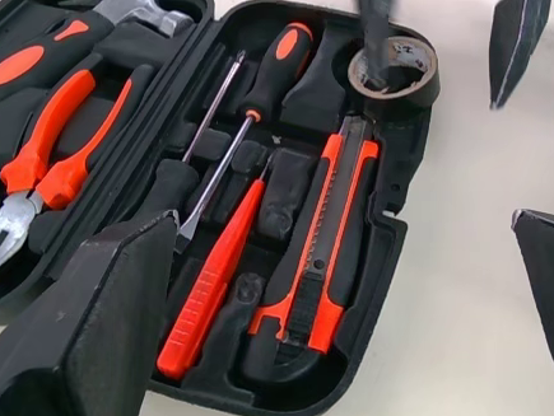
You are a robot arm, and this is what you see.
depth from camera for the utility knife at (326, 229)
Use cm. Round it.
24 cm.
Pick the nearer of the spot at (530, 6) and the spot at (445, 230).
The spot at (530, 6) is nearer.
Judging by depth only, is the thin orange screwdriver at (214, 274) nearer to the viewer than the spot at (218, 141)? (Y/N)
Y
Say which is nearer to the lens: the spot at (214, 195) or the spot at (518, 71).
I'd say the spot at (518, 71).
Checking: how far is the spot at (408, 304) from my camera right now in cm? Round it.
About 24 cm.
Estimate depth: the spot at (292, 242). Use cm. Round it.
Close to 24 cm.
